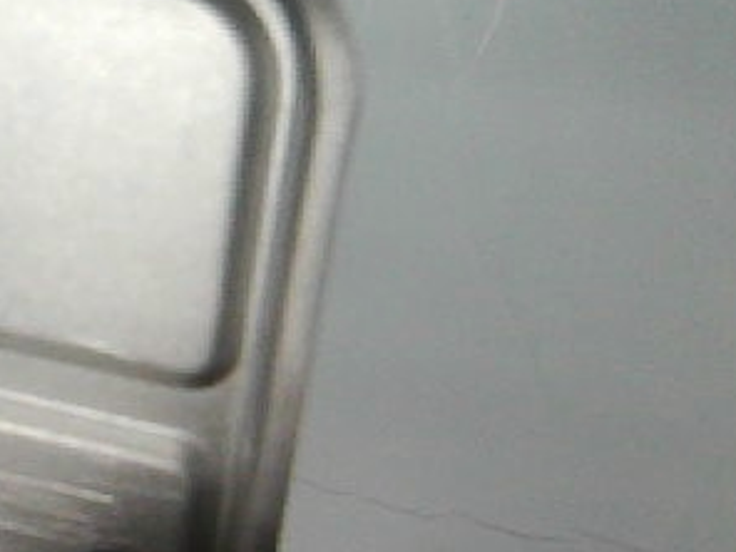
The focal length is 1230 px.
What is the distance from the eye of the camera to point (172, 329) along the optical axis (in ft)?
0.370

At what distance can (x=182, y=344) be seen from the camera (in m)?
0.113

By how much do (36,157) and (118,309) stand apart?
0.052 ft

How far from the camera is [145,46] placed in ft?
0.347

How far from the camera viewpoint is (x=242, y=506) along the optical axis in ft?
0.365

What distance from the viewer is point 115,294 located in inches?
4.43

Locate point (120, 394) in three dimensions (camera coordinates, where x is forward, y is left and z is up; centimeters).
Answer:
(11.4, 2.3, -1.1)

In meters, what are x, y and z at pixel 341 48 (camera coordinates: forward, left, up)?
(0.103, 0.002, 0.019)

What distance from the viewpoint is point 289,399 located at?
0.363ft

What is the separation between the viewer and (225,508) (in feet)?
0.367

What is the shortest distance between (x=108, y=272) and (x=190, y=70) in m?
0.020

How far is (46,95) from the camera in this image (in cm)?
10.9

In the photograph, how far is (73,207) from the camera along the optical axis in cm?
11.1

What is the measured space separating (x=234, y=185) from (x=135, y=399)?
23 millimetres

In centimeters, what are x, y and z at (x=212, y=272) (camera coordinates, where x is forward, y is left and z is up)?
(11.2, 1.4, 0.0)
